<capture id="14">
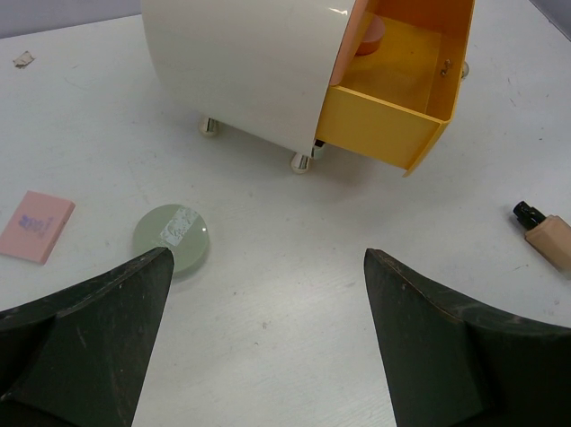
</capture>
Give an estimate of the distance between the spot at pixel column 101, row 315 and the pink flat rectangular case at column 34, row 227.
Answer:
354 mm.
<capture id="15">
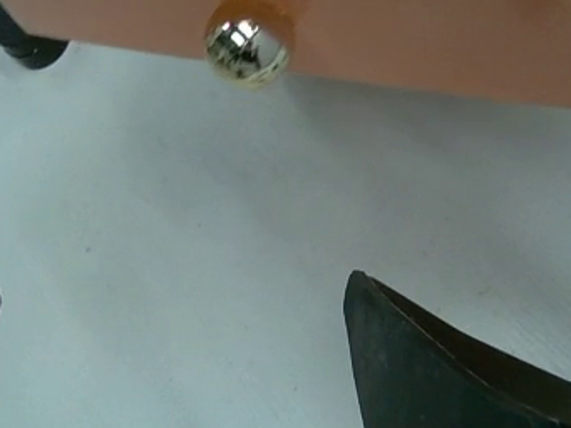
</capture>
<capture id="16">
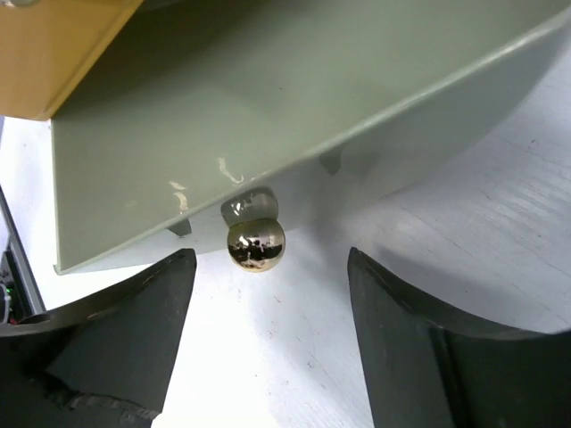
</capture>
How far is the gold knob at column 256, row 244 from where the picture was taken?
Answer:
131 mm.
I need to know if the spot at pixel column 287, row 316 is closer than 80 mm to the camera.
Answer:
Nope.
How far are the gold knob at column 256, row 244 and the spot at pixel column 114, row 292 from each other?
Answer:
52 mm.
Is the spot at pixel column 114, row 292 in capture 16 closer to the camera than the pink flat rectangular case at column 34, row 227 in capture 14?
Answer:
Yep.
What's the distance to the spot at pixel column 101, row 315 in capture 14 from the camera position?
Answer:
92 mm.
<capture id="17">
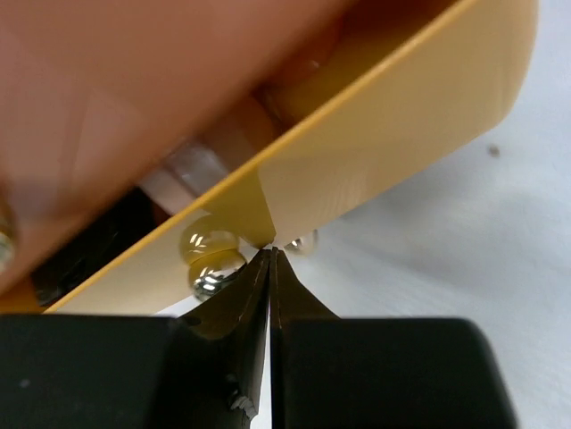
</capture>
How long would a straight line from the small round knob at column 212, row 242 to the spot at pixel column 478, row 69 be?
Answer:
100 mm.
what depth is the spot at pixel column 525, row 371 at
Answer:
191 mm.
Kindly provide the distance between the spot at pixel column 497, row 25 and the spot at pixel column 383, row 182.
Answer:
64 mm.
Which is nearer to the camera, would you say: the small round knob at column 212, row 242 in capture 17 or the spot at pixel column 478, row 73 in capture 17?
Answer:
The spot at pixel column 478, row 73 in capture 17.
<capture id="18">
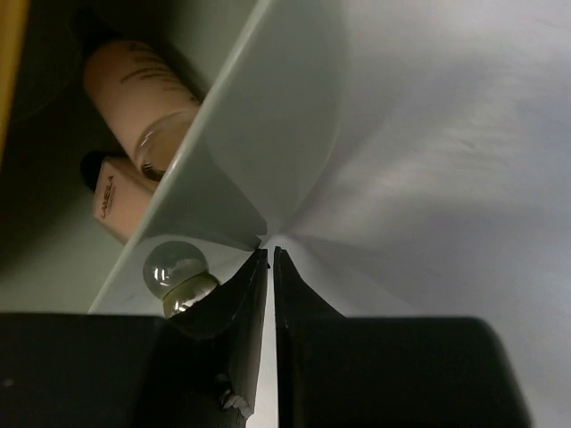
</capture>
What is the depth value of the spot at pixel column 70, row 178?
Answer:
190 mm.
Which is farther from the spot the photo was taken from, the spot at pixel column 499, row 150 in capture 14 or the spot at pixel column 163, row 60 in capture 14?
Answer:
The spot at pixel column 499, row 150 in capture 14.
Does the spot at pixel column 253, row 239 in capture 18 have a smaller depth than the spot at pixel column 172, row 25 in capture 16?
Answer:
Yep.
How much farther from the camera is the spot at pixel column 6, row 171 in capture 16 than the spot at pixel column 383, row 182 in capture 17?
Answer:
499 mm.
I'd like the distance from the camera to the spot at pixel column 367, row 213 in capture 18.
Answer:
142 mm.
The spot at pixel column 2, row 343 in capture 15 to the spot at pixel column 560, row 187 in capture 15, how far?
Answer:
319 mm.
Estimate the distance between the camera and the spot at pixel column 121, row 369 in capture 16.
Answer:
85 mm.
